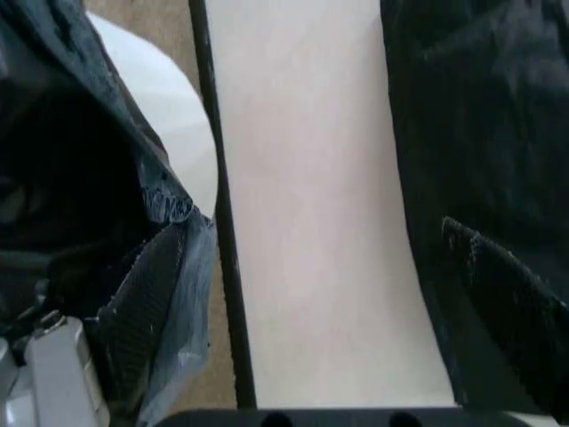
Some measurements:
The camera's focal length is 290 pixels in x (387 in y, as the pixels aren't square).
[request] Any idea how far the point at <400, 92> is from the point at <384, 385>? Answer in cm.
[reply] Just about 23.8 cm.
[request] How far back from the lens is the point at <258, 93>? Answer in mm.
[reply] It's roughly 511 mm from the lens.
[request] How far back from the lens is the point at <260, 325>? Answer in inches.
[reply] It's about 20.6 in away.
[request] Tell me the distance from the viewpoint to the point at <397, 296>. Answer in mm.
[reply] It's 316 mm away.
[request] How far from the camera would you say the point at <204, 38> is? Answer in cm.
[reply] 63.7 cm, roughly.
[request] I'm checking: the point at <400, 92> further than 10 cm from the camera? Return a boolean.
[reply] True
